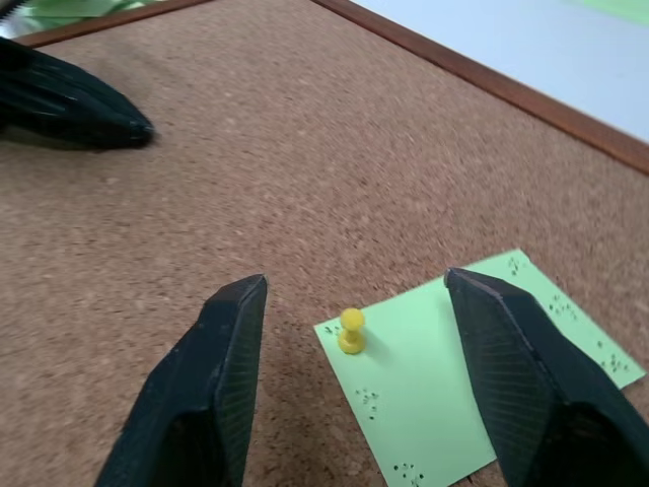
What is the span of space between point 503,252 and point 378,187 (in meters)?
0.052

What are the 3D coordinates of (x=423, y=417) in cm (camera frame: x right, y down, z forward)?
(2.7, 4.5, 10.3)

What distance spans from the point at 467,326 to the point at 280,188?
0.090 m

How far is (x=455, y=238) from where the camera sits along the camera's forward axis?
0.142 meters

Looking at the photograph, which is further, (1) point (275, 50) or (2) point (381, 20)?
(2) point (381, 20)

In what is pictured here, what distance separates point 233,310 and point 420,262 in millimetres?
75

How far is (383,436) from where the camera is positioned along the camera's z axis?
101mm

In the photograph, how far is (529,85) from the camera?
222 millimetres

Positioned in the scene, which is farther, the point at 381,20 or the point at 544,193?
the point at 381,20

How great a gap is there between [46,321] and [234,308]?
0.079m

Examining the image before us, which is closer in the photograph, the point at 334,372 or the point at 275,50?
the point at 334,372

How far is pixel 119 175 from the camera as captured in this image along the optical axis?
0.167 m

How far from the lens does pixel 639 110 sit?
207 millimetres

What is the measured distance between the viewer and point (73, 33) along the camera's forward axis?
0.256 metres

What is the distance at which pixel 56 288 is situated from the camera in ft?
0.430

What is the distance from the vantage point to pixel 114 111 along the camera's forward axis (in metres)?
0.171

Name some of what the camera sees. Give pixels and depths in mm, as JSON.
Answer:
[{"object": "light-green note", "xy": [446, 374], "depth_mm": 111}, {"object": "yellow pushpin", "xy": [352, 330], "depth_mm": 110}]

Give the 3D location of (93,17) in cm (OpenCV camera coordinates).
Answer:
(-15.6, -15.8, 27.4)
